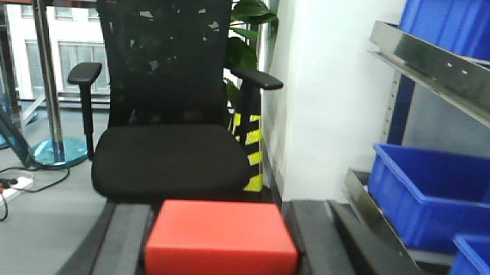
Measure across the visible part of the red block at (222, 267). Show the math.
True span ≈ 2.9 cm
Endpoints: (145, 267), (295, 267)
Span in the image = 295 - 145 = 150 px
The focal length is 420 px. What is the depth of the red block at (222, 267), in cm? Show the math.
Distance from the camera = focal length · true span / span in the image = 420 · 2.9 / 150 = 8.1 cm
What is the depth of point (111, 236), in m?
0.087
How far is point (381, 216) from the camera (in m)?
1.261
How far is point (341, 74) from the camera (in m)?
1.527
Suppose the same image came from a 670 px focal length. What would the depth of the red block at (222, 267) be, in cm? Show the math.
Distance from the camera = focal length · true span / span in the image = 670 · 2.9 / 150 = 13.0 cm
